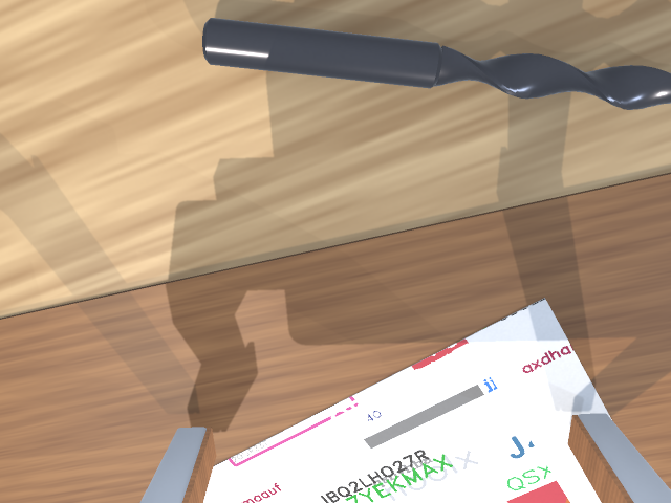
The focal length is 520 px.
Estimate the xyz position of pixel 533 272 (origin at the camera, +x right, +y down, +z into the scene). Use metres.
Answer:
(0.044, 0.005, 0.115)

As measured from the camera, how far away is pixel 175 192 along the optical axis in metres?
0.109

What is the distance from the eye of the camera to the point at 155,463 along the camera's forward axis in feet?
0.452

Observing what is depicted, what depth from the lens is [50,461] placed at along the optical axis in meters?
0.138

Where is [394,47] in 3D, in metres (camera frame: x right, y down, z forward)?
(0.010, -0.036, 0.091)

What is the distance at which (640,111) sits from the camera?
0.333 ft

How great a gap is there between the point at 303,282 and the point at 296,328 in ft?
0.040

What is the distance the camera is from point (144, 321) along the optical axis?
120 mm

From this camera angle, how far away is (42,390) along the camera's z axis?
12.9 cm

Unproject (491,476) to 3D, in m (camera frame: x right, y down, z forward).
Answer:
(0.042, 0.060, 0.138)

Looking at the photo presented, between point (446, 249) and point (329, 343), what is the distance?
0.035m

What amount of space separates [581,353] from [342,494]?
0.073 metres

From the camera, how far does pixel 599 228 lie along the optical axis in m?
0.110

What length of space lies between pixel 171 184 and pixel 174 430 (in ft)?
0.215

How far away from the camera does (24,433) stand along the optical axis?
13.4cm

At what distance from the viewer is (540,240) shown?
0.111 metres
